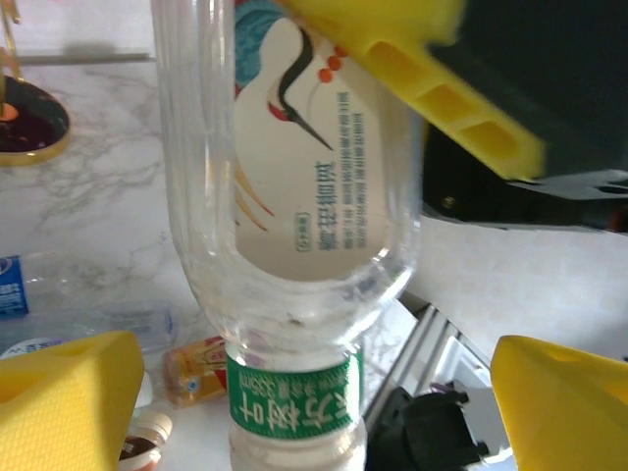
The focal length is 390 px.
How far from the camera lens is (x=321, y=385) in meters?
0.094

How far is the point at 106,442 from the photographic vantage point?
8.1cm

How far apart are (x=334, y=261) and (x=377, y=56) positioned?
0.135ft

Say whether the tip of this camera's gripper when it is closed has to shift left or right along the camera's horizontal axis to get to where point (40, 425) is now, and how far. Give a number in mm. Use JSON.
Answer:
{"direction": "left", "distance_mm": 46}

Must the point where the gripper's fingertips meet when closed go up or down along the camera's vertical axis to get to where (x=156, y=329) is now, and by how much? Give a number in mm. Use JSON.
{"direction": "down", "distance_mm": 77}

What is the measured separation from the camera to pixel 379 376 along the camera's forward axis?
55.3 cm

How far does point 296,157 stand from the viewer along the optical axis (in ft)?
0.253

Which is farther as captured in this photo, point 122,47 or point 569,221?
point 122,47

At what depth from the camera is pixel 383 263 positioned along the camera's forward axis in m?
0.086

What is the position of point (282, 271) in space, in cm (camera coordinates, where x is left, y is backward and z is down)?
(0.7, -8.3, 0.8)

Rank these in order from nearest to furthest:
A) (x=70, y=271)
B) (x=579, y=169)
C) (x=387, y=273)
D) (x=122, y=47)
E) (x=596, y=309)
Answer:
(x=579, y=169), (x=387, y=273), (x=70, y=271), (x=596, y=309), (x=122, y=47)

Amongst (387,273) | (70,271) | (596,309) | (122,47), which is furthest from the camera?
(122,47)

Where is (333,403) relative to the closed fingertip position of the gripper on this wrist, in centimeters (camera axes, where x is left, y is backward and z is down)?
(-0.4, -0.2, 1.3)

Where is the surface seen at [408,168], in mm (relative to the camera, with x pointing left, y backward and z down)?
(-21, -83, -14)

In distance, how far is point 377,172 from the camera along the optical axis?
0.080m

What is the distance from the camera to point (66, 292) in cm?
40.5

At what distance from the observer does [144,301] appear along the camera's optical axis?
1.452 ft

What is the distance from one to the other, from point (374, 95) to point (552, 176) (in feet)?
0.118

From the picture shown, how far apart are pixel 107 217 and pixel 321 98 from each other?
48.9 centimetres

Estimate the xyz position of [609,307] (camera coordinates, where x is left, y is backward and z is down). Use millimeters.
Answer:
(-437, -559, 109)

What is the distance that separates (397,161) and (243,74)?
35 mm

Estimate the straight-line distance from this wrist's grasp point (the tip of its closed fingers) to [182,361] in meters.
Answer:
0.316

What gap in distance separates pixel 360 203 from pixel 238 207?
1.00 inches

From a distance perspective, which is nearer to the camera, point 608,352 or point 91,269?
point 91,269

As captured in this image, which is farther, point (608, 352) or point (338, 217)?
point (608, 352)

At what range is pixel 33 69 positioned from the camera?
22.76 inches

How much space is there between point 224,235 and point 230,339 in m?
0.026
